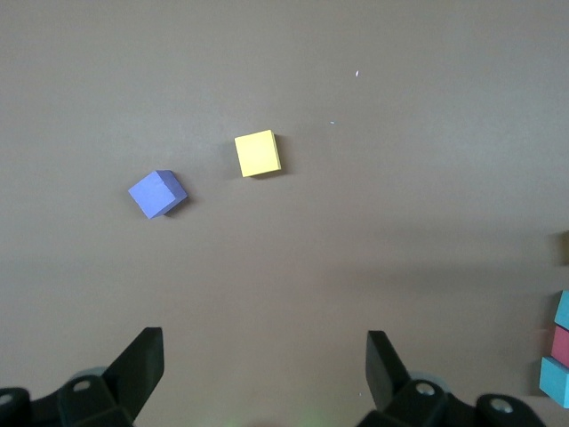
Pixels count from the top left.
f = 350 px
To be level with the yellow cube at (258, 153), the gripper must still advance 15.7 inches.
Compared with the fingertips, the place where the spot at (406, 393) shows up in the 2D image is lower.
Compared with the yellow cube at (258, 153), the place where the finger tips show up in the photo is lower.
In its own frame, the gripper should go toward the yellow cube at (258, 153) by 1.4 inches to the left and 5.1 inches up.
